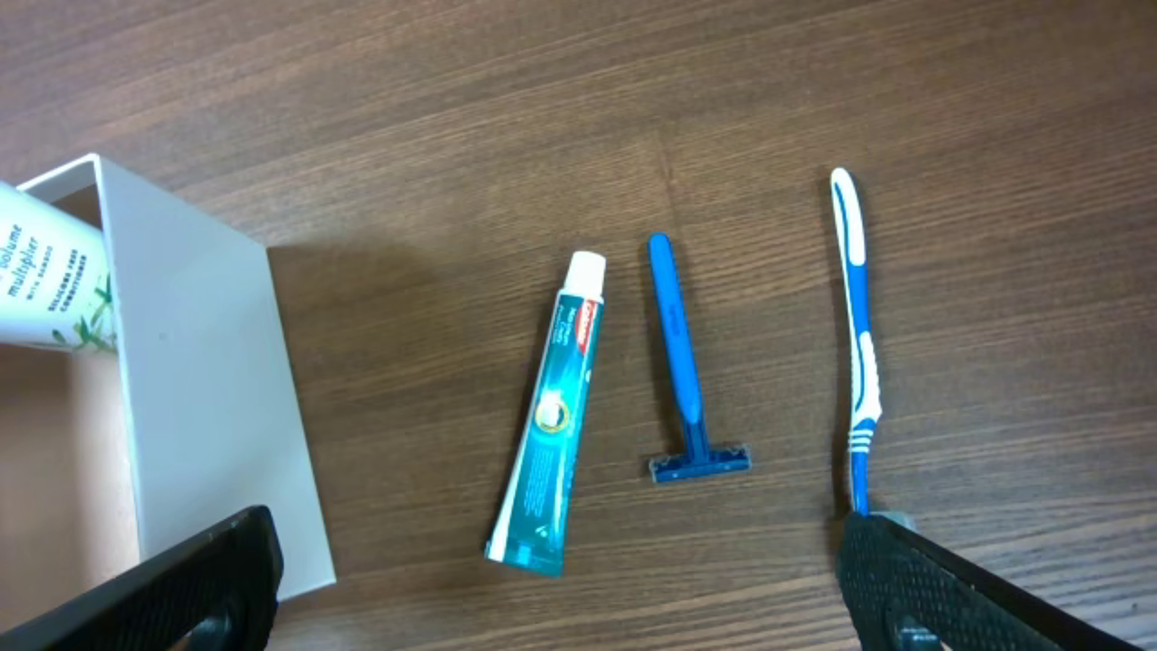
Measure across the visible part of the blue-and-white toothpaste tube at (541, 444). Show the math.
Real span ~ 14.2 cm
Opposite edges: (522, 569), (571, 256)
Span in the image = sqrt((571 - 522)**2 + (569 - 256)**2) = 317 px
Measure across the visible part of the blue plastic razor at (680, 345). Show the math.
Real span ~ 11.0 cm
Opposite edges: (662, 234), (702, 475)
Span in the image = sqrt((702 - 662)**2 + (475 - 234)**2) = 244 px
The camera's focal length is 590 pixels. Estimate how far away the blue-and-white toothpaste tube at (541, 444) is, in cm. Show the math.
Depth = focal length * real span / span in the image = 590 * 14.2 / 317 = 26.4 cm
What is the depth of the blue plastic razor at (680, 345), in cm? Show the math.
Depth = focal length * real span / span in the image = 590 * 11.0 / 244 = 26.6 cm
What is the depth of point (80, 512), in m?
0.31
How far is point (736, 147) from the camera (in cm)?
29.4
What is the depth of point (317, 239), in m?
0.32
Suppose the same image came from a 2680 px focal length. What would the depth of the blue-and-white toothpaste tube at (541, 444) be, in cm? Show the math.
Depth = focal length * real span / span in the image = 2680 * 14.2 / 317 = 120.1 cm
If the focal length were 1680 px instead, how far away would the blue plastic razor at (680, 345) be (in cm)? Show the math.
Depth = focal length * real span / span in the image = 1680 * 11.0 / 244 = 75.7 cm
